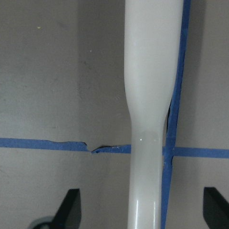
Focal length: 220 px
Query: Is the brush handle seen at (150, 95) positioned less than 10 cm from the arm's fingertips? Yes or no?
Result: yes
